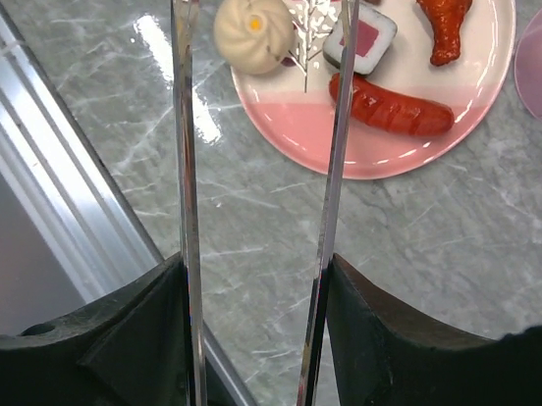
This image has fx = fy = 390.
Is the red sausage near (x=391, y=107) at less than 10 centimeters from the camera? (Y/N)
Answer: N
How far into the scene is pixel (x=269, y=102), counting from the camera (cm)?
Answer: 31.5
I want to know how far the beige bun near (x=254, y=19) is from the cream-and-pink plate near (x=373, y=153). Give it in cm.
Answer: 13.4
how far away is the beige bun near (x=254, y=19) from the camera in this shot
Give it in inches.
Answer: 10.7
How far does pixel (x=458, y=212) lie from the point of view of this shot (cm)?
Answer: 31.5
